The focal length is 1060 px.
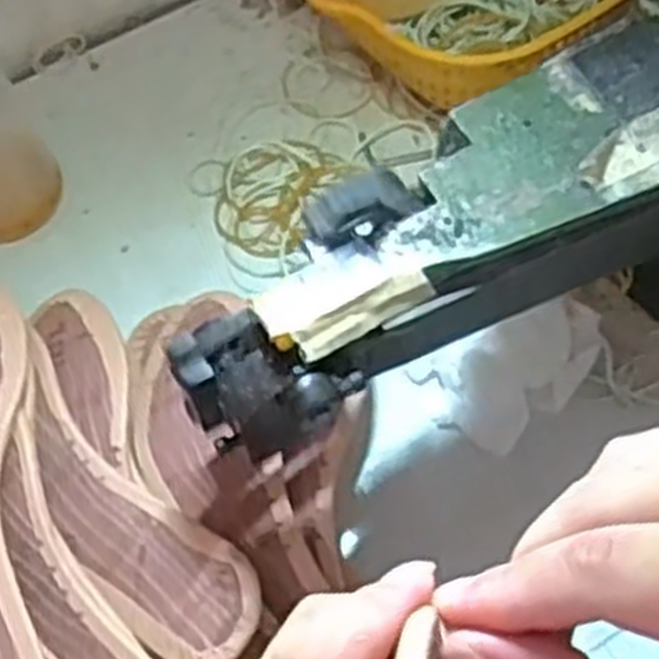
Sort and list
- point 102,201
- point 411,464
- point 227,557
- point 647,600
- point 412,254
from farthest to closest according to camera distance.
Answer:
1. point 102,201
2. point 411,464
3. point 227,557
4. point 412,254
5. point 647,600

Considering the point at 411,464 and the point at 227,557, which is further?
the point at 411,464

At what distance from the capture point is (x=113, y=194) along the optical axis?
24.28 inches

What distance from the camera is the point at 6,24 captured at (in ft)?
2.064

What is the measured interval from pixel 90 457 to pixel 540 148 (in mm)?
238

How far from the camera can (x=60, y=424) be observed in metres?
0.483

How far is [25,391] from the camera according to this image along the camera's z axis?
474mm

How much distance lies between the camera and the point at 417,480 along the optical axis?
540mm

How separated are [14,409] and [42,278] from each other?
0.482 feet

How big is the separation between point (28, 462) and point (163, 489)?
71 millimetres

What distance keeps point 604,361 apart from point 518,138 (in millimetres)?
179

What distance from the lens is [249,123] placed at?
24.86 inches

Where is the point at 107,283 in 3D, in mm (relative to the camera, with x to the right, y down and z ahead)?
(-121, -25, 587)

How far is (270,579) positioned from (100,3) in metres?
0.376

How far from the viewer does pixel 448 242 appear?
37.6 cm

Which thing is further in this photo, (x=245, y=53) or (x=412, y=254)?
(x=245, y=53)

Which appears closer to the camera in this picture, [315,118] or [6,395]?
[6,395]

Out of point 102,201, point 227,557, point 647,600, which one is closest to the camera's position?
point 647,600

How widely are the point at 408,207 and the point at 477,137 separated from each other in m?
0.040

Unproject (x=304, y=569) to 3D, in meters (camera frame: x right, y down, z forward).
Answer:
(-0.011, 0.107, 0.475)

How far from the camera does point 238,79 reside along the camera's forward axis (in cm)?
64.8

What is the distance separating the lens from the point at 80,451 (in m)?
0.479

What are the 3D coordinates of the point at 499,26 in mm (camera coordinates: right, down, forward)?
(93, -165, 575)
